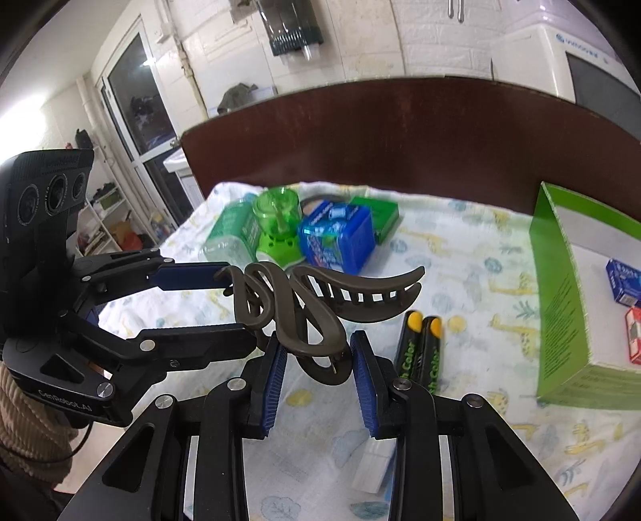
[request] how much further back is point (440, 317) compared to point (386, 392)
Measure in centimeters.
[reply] Point (440, 317) sits 11.0 centimetres further back.
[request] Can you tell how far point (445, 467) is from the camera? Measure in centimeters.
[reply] Somewhere near 9.9 centimetres.
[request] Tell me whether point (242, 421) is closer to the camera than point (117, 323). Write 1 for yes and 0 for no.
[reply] 1
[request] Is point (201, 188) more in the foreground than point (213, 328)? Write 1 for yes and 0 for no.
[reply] 0
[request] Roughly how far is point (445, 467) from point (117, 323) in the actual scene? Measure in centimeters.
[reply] Roughly 42.0 centimetres.
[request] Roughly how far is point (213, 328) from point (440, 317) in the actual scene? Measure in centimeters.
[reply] Estimated: 16.9 centimetres.
